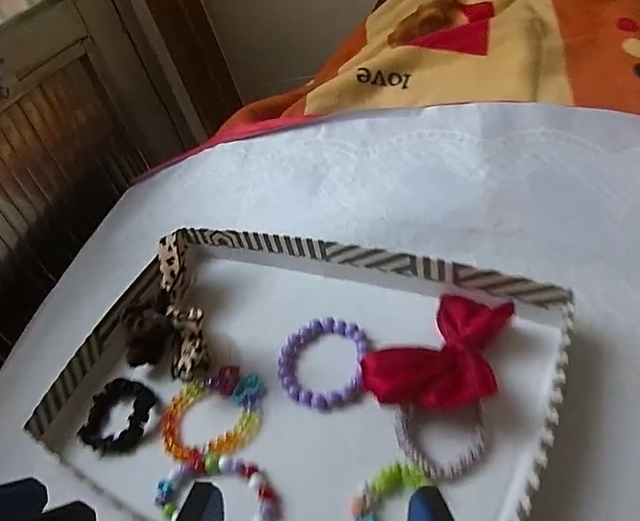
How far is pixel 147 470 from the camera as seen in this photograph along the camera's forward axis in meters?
0.278

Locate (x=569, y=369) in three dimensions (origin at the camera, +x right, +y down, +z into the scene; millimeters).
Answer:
(157, 60, 263)

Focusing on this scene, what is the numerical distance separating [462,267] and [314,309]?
0.114 meters

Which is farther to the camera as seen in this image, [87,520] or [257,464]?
[257,464]

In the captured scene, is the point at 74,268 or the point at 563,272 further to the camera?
the point at 74,268

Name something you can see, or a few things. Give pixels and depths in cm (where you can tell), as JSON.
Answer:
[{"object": "red bow", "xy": [433, 360], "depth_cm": 26.0}, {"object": "purple bead bracelet", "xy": [321, 364]}, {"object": "multicolour bead bracelet", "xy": [268, 505]}]

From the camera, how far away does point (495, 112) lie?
1.257 ft

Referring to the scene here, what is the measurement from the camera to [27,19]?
49.2cm

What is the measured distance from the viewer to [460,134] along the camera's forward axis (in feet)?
1.272

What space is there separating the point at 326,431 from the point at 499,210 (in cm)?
21.1

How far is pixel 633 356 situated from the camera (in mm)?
257

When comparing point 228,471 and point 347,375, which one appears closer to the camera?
point 228,471

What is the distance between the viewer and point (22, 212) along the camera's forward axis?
0.535 metres

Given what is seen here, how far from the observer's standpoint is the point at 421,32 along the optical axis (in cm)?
49.0

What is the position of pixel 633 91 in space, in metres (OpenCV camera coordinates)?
(0.286, -0.177, 0.354)

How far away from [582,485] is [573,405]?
0.168 feet

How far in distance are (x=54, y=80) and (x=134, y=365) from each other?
46.8 centimetres

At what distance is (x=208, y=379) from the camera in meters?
0.319
